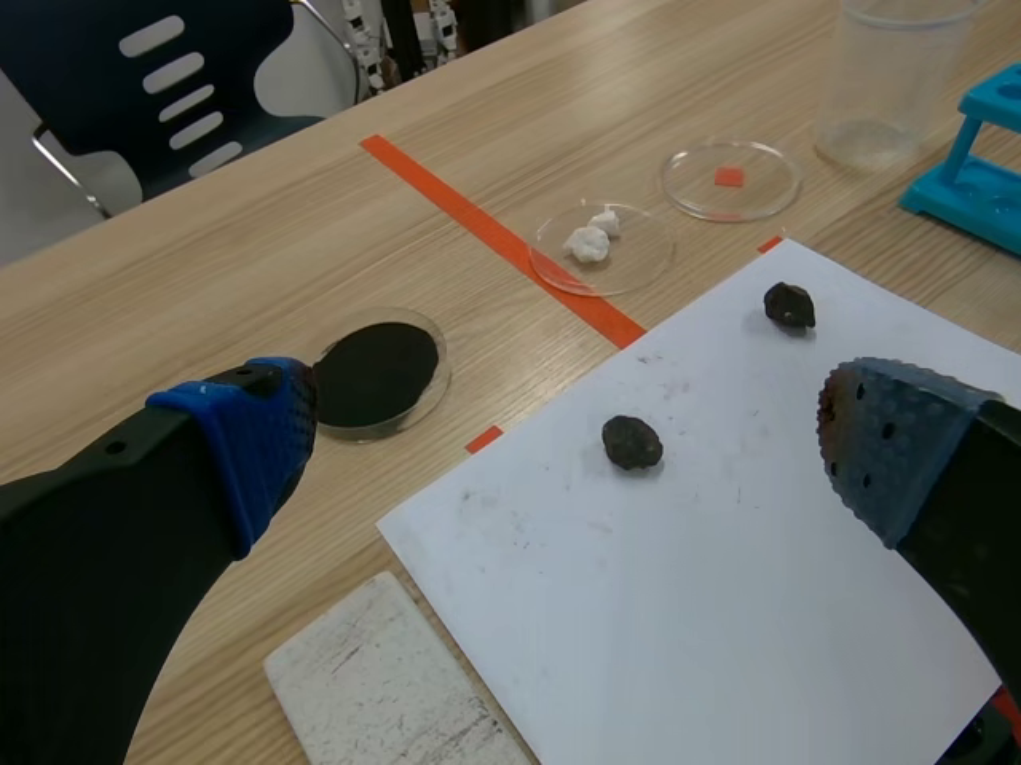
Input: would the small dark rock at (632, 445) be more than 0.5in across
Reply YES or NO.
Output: YES
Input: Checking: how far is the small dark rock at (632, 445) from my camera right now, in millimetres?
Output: Relative to the camera, the small dark rock at (632, 445) sits at a depth of 294mm.
